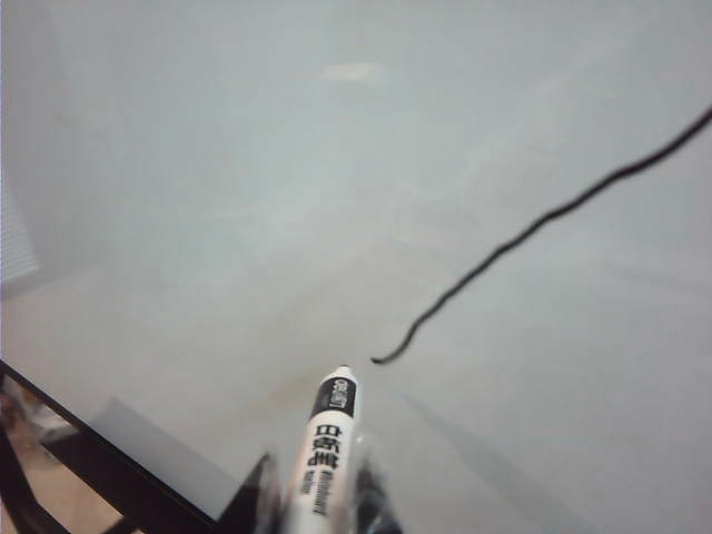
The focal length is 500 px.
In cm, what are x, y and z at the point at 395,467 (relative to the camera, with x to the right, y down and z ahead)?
(1.6, 9.6, 24.1)

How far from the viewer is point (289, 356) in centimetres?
25.8

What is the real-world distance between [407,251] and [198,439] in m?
0.253

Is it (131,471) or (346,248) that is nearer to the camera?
(346,248)

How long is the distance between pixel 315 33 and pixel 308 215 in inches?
2.73

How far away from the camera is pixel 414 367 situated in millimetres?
210

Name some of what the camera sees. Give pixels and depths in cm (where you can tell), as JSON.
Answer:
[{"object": "pen", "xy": [324, 446]}, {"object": "drawn black stroke", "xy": [533, 228], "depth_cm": 15.8}]

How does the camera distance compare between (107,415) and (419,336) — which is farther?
(107,415)

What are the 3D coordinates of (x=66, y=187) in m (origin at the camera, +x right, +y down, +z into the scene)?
(-0.196, -0.052, 0.337)

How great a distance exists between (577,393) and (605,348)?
20 mm

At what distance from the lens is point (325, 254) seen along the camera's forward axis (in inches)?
8.48

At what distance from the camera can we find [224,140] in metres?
0.228

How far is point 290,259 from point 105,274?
0.189 meters

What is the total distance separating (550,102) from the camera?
0.465 ft

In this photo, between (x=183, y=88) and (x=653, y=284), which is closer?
(x=653, y=284)

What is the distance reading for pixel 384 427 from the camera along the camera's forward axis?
0.235m

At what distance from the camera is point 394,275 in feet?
0.648

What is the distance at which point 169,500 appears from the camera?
0.425 meters
